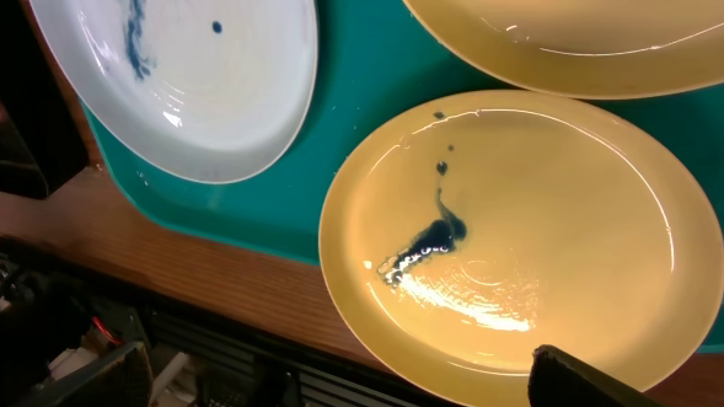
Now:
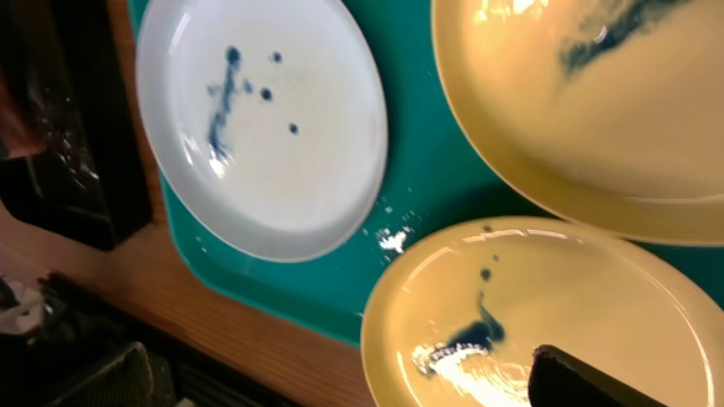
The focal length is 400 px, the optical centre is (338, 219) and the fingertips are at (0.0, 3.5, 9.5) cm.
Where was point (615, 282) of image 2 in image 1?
[576, 158]
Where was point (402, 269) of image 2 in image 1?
[351, 175]
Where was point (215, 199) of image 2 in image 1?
[147, 125]
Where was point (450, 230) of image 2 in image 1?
[397, 121]
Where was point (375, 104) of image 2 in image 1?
out of view
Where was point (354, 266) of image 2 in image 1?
[304, 179]
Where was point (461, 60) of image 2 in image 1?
out of view
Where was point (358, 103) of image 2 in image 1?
out of view
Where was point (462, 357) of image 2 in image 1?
[426, 261]
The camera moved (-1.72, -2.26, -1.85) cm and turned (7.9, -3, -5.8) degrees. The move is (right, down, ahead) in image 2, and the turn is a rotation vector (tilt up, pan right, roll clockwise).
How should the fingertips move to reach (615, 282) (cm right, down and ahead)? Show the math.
In image 1: (576, 158)
Lens distortion: small
Without the rotation = (576, 158) rotated by (-7.9, 3, 5.8) degrees = (606, 238)
Shift in y = 238 - 282 = -44 px
Pixels from centre = 238 - 219 = 19 px
Depth = (focal length × move down - pixels from centre × move ahead) / shift = (400 × (-2.26) - 19 × (-1.85)) / (-44) = (-904 - (-35.15)) / (-44) = -868.85 / (-44) = 19.7 cm
Right of the camera ≈ 13.8 cm
Down from the camera ≈ 3.1 cm
Offset = (right, down, depth) - fingertips = (13.8, 3.1, 19.7) - (0.0, 3.5, 9.5) = (13.8, -0.4, 10.2) cm
Is that point where the fingertips would close? no
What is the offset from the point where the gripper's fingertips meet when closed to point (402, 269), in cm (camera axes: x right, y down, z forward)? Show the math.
In image 1: (351, 175)
Lens distortion: small
Without the rotation = (351, 175) rotated by (-7.9, 3, 5.8) degrees = (373, 233)
Shift in y = 233 - 269 = -36 px
Pixels from centre = 233 - 219 = 14 px
Depth = (focal length × move down - pixels from centre × move ahead) / shift = (400 × (-2.26) - 14 × (-1.85)) / (-36) = (-904 - (-25.9)) / (-36) = -878.1 / (-36) = 24.4 cm
Right of the camera = (x - centre x) × depth / focal length = (402 - 338) × 24.4 / 400 = 3.9 cm
Down from the camera = (y - centre y) × depth / focal length = (269 - 219) × 24.4 / 400 = 3.0 cm
Offset = (right, down, depth) - fingertips = (3.9, 3.0, 24.4) - (0.0, 3.5, 9.5) = (3.9, -0.5, 14.9) cm
Is that point where the fingertips would close? no
